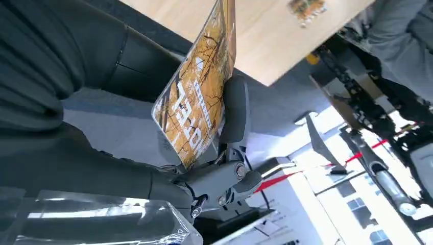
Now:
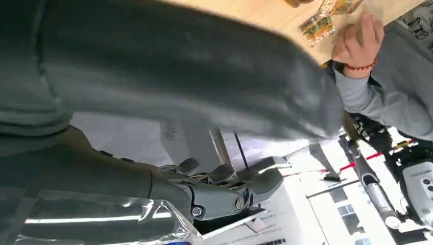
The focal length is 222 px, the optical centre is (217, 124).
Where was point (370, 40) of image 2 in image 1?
hidden
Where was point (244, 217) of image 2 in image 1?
[254, 220]
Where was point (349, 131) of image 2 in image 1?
[350, 121]
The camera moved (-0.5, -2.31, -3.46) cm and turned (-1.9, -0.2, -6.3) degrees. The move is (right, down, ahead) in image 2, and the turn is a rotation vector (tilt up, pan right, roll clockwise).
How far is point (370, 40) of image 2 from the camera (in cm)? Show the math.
Same point in image 1: hidden, so can't triangulate
Depth ≈ 42.1 cm
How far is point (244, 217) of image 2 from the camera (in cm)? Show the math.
Same point in image 1: (254, 220)
Lens distortion: small
With the camera's turn undone = (254, 220) rotated by (1.9, 0.2, 6.3) degrees = (244, 215)
Disparity in y = 215 - 217 = -2 px, too small to triangulate
Depth ≈ 101.0 cm
